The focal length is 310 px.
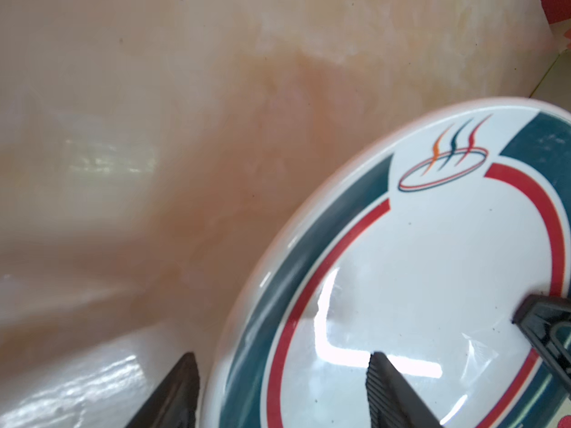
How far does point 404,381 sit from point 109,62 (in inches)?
4.29

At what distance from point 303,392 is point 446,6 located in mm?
219

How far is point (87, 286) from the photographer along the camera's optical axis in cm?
8.9

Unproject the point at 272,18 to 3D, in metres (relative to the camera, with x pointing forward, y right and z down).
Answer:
(0.105, -0.005, -0.066)

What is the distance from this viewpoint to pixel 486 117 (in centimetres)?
8.5

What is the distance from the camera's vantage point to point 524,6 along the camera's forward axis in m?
0.286

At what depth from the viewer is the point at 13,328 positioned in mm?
79

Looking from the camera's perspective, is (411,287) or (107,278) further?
(411,287)

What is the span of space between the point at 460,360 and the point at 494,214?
6.6 centimetres

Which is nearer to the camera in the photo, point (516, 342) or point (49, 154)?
point (49, 154)

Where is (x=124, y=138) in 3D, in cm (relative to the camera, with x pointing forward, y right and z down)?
(8.5, -4.5, -2.0)

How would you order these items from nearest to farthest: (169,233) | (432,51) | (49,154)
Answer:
(49,154)
(169,233)
(432,51)

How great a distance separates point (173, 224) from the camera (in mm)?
101

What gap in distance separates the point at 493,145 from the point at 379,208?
0.141ft

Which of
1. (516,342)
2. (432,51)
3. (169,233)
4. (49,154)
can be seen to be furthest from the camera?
(432,51)

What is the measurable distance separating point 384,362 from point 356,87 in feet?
0.371

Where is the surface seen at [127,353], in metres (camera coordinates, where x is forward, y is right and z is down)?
(0.102, -0.051, 0.042)

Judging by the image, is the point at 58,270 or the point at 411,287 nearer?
the point at 58,270

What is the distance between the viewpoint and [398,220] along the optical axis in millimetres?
98

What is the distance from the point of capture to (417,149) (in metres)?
0.082

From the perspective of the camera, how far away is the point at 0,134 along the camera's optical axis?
68 mm

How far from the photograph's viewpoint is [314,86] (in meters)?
0.127
